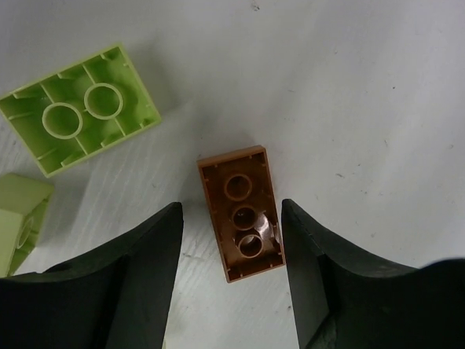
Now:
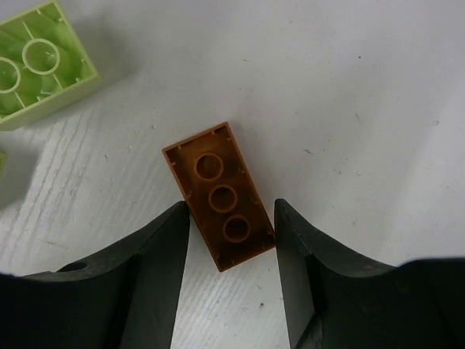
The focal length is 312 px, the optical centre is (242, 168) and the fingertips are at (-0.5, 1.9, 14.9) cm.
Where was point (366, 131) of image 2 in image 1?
[392, 156]
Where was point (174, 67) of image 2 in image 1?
[221, 97]
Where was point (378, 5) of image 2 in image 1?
[415, 38]
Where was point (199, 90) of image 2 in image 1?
[243, 120]
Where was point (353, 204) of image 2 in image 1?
[373, 220]
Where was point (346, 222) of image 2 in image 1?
[366, 235]
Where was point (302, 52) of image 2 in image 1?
[342, 82]
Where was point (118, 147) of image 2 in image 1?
[166, 176]
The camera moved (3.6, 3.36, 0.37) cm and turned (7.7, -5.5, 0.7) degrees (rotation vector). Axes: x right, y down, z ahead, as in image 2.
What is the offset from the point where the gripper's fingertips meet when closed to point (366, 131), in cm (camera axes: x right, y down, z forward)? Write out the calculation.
Same point in image 1: (392, 156)
Lens distortion: small
Without the rotation = (392, 156) rotated by (-7.7, 5.5, -0.7) degrees = (432, 196)
Parallax in x = 432 − 366 = 66 px
Pixels from centre = 432 − 242 = 190 px
Depth = (focal length × move right − pixels from centre × move ahead) / parallax = (312 × 3.6 − 190 × 0.37) / 66 = (1123.2 − 70.3) / 66 = 1052.9 / 66 = 16.0 cm
Right of the camera = (x − centre x) × depth / focal length = (366 − 242) × 16.0 / 312 = 6.4 cm
Down from the camera = (y − centre y) × depth / focal length = (131 − 168) × 16.0 / 312 = -1.9 cm
From the fingertips = (right, down, depth) − fingertips = (6.4, -1.9, 16.0) − (-0.5, 1.9, 14.9) = (6.9, -3.8, 1.1) cm
Is that point where the fingertips would close? no
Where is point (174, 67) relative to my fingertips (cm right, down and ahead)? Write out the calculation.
Same point in image 1: (221, 97)
Lens distortion: small
Without the rotation = (221, 97) rotated by (-7.7, 5.5, -0.7) degrees = (251, 140)
Parallax in x = 251 − 174 = 77 px
Pixels from centre = 251 − 242 = 9 px
Depth = (focal length × move right − pixels from centre × move ahead) / parallax = (312 × 3.6 − 9 × 0.37) / 77 = (1123.2 − 3.33) / 77 = 1119.87 / 77 = 14.5 cm
Right of the camera = (x − centre x) × depth / focal length = (174 − 242) × 14.5 / 312 = -3.2 cm
Down from the camera = (y − centre y) × depth / focal length = (67 − 168) × 14.5 / 312 = -4.7 cm
From the fingertips = (right, down, depth) − fingertips = (-3.2, -4.7, 14.5) − (-0.5, 1.9, 14.9) = (-2.7, -6.6, -0.4) cm
Is that point where the fingertips would close? no
